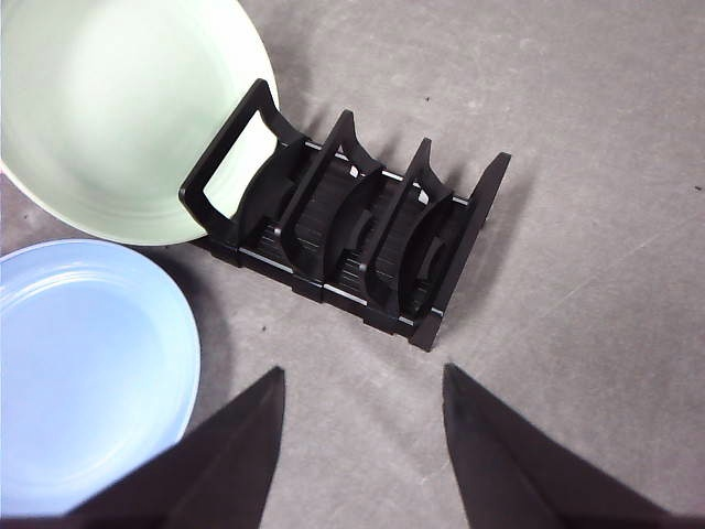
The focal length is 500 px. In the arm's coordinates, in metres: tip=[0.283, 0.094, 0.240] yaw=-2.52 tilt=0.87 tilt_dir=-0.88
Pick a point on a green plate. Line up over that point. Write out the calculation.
Green plate: at (122, 110)
Where the gripper would land: (385, 474)
Gap right in the picture ≈ -0.172 m
Gap up in the picture ≈ 0.217 m
Picture right, in the arm's axes = (cos(yaw), sin(yaw)) = (cos(-2.52), sin(-2.52)) = (-0.813, -0.582)
Picture up, in the arm's axes = (-sin(yaw), cos(yaw)) = (0.582, -0.813)
Move = gap right × picture right + gap up × picture up = -0.172 × (-0.813, -0.582) + 0.217 × (0.582, -0.813) = (0.266, -0.076) m
Target = tip + move = (0.283, 0.094) + (0.266, -0.076) = (0.549, 0.018) m
Distance to move = √(0.266² + (-0.076)²) = 0.277 m
Lined up before moving (within 0.02 m)? 0.277 ≥ 0.02, so no
